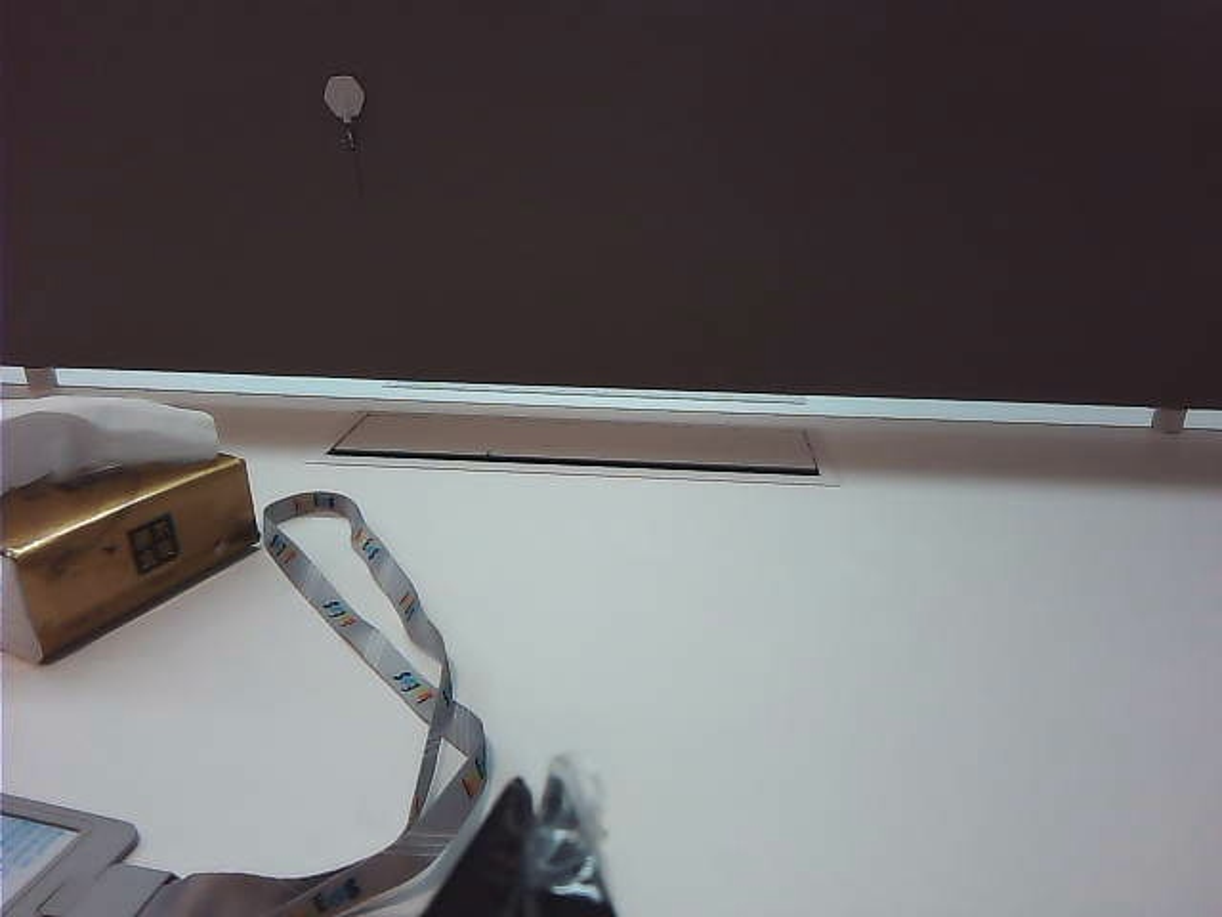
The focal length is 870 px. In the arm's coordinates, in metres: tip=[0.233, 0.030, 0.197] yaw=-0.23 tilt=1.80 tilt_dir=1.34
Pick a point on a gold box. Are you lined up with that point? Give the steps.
Gold box: at (100, 545)
Where the gripper would land if lowered straight down: below the image
Gap right in the image ~ -0.259 m
Gap up in the image ~ 0.322 m
Image right, in the arm's axes = (cos(yaw), sin(yaw)) = (cos(-0.23), sin(-0.23)) = (0.974, -0.228)
Image up, in the arm's axes = (-sin(yaw), cos(yaw)) = (0.228, 0.974)
Move = gap right * image right + gap up * image up = -0.259 * (0.974, -0.228) + 0.322 * (0.228, 0.974) = (-0.179, 0.373) m
Goal = tip + move = (0.233, 0.030) + (-0.179, 0.373) = (0.054, 0.403) m
Distance to move = sqrt((-0.179)**2 + 0.373**2) = 0.414 m
Lined up (within 0.02 m)? 0.414 >= 0.02, so no
